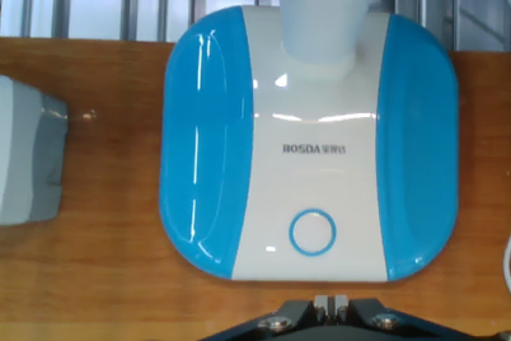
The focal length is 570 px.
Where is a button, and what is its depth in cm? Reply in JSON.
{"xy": [313, 232], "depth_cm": 31.4}
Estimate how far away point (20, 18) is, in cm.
35.5
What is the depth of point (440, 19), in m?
0.383
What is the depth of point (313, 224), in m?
0.315
